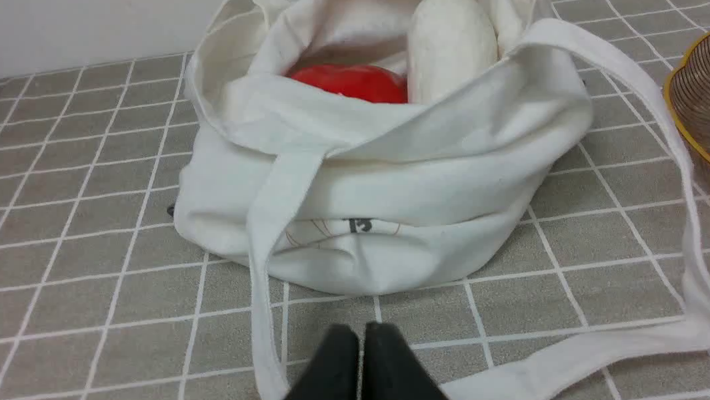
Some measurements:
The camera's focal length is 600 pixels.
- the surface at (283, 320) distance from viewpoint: 30.4 centimetres
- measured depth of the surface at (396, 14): 37.9 centimetres
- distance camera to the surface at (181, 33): 55.3 centimetres
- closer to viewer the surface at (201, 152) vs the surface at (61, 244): the surface at (201, 152)
